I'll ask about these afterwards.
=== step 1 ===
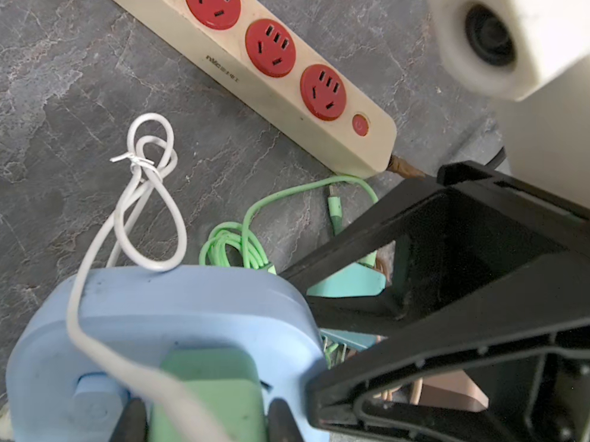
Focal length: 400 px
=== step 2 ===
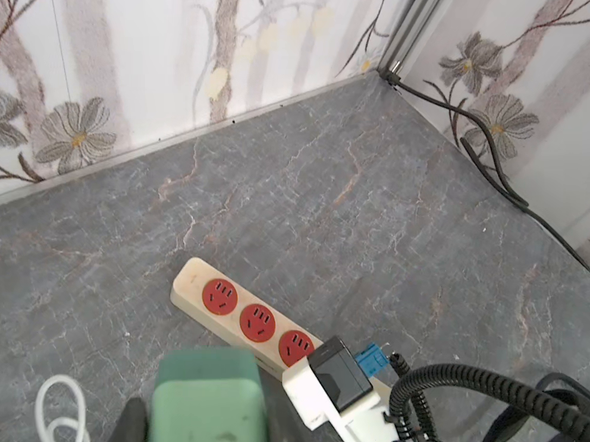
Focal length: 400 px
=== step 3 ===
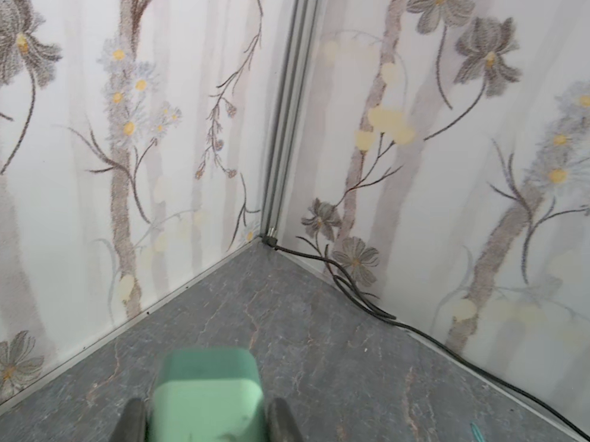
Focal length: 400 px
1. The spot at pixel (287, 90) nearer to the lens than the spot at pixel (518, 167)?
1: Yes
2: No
2
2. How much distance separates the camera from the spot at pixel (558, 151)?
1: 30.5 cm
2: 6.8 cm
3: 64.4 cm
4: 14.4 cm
3
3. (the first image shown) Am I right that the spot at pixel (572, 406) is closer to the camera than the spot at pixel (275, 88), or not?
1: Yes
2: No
1
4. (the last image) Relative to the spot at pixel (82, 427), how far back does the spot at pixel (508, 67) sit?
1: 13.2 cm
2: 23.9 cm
1
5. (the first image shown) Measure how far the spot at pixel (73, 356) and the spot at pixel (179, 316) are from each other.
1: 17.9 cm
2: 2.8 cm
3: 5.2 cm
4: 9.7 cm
2
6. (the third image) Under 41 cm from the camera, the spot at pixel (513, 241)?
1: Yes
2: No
2
